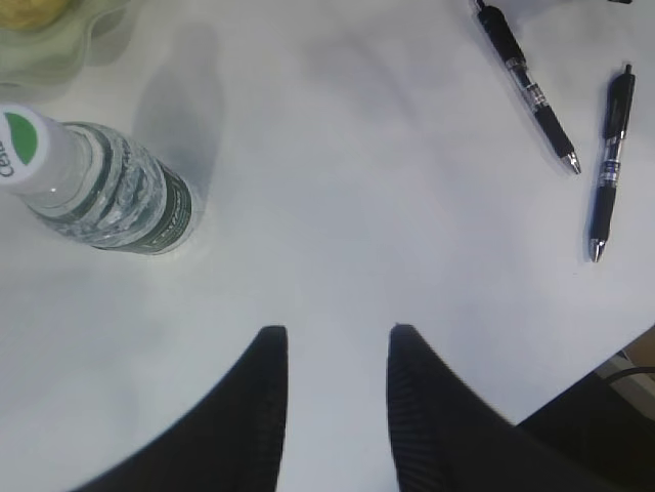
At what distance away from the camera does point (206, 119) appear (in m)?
0.373

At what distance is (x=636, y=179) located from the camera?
372mm

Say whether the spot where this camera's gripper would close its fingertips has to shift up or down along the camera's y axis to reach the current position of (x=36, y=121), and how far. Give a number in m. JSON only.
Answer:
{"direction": "up", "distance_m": 0.072}

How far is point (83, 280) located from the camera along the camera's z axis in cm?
36.1

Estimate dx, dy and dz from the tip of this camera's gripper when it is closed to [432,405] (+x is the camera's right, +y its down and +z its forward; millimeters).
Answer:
(15, -3, -37)

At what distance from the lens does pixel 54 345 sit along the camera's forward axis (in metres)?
0.356

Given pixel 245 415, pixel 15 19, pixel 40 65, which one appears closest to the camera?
pixel 245 415

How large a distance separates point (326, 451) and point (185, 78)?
28.6 centimetres

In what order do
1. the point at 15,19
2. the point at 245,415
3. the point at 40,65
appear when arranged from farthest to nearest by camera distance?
1. the point at 40,65
2. the point at 15,19
3. the point at 245,415

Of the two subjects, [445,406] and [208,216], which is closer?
[445,406]

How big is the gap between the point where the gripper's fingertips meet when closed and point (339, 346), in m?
0.243

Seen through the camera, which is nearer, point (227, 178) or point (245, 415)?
point (245, 415)

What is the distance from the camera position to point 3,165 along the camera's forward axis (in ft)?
0.616

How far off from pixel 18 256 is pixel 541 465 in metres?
0.385

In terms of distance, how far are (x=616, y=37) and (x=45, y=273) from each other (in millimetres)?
453

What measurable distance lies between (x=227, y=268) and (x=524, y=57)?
0.265 meters

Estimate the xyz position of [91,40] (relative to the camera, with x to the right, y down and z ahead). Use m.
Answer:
(-0.175, -0.139, 0.377)

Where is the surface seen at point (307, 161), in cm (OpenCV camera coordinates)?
(-1.5, -4.9, 37.1)

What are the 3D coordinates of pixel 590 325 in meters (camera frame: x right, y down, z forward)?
(0.185, 0.069, 0.361)

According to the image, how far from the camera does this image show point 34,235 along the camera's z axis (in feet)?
1.192

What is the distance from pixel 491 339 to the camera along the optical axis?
0.359 m

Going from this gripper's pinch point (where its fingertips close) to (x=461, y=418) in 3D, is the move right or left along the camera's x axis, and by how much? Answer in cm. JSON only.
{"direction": "right", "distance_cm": 1.9}

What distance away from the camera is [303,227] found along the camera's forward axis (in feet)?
1.200

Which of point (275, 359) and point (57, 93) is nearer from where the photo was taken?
point (275, 359)

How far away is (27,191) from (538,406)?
337 mm

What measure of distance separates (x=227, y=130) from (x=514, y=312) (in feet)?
0.805

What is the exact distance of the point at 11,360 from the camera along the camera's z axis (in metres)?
0.355
